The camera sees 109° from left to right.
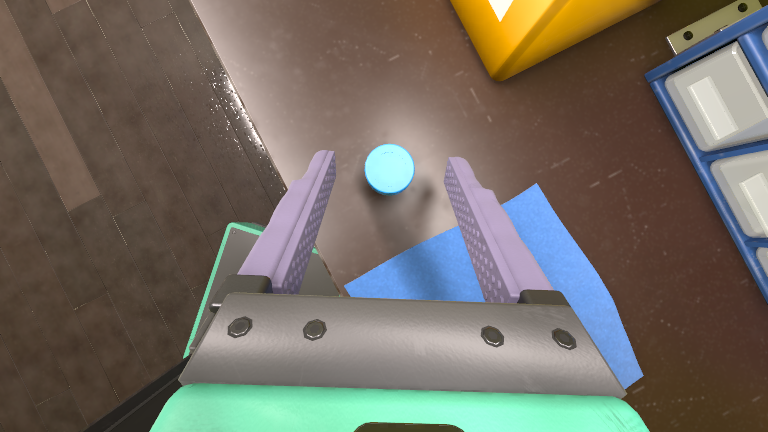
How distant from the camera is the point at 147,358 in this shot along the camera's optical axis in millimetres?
1045

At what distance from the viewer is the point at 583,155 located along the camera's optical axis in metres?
0.21

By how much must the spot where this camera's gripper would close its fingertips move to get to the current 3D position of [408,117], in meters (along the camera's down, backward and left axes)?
(-0.047, -0.048, -0.015)

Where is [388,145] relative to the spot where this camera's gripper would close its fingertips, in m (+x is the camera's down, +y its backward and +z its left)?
(-0.016, -0.013, 0.001)

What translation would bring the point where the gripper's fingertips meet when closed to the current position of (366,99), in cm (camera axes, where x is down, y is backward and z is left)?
(-6.1, -4.8, 1.8)

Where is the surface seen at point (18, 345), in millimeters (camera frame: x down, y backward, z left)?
(488, -1039, 1377)

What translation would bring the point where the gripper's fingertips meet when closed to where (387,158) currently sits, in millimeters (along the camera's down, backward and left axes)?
(-8, -13, 2)

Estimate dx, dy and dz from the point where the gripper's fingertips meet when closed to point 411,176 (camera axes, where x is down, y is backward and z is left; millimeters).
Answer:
(4, -13, -14)

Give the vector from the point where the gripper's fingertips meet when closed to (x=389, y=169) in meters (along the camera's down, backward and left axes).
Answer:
(0.000, -0.012, 0.001)

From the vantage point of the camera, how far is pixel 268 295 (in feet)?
0.21

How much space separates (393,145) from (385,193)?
0.03 meters

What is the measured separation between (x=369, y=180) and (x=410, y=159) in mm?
30

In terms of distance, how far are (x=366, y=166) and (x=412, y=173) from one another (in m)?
0.03

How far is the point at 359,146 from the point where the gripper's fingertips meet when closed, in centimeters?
5.7

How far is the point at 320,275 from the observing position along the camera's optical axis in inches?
32.37

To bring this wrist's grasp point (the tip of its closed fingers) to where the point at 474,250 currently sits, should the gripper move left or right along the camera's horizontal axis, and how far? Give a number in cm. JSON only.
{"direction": "right", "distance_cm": 3.2}

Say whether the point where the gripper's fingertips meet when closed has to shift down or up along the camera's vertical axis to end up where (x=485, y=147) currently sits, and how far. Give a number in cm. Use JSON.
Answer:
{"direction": "up", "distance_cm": 2.4}

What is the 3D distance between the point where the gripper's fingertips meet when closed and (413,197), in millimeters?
52

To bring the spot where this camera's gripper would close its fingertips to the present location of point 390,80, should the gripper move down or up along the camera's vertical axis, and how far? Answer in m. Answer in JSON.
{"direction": "up", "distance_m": 0.076}

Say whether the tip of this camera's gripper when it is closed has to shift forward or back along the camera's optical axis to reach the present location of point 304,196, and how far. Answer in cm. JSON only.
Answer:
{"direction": "back", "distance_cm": 4.9}
